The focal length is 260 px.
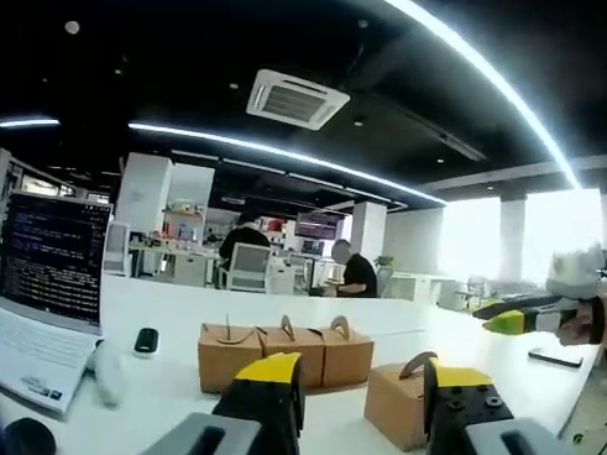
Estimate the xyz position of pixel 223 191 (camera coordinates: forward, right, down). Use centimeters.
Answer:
(585.1, -189.5, -84.5)

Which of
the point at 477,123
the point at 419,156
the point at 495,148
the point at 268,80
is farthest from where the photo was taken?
the point at 419,156

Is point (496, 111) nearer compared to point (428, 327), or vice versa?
point (428, 327)

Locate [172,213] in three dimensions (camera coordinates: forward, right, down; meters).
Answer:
(3.692, -2.059, -0.237)

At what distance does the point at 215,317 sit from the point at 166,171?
5.12m

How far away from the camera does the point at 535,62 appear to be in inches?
49.95

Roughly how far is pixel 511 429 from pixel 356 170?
15.721 ft

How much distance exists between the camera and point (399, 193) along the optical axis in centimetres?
540.4

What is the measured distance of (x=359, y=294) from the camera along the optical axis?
8.321ft

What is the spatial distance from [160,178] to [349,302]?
499.4 cm

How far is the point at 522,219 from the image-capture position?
3488 millimetres

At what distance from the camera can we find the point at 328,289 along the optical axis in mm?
2648

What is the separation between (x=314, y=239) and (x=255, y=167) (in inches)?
95.64

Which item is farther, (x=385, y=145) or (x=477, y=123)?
(x=385, y=145)

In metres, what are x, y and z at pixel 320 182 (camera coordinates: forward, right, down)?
(5.480, 0.352, -0.954)

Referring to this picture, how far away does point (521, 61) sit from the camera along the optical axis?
136.0 centimetres

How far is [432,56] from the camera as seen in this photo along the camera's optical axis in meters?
1.87

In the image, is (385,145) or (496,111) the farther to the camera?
(385,145)

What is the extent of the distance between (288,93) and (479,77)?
1.97 metres

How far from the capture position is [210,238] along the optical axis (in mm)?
5684

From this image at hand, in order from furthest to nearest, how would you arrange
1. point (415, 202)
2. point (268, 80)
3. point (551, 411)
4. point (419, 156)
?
1. point (415, 202)
2. point (419, 156)
3. point (268, 80)
4. point (551, 411)

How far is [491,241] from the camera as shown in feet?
13.17

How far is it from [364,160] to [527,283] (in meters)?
3.70
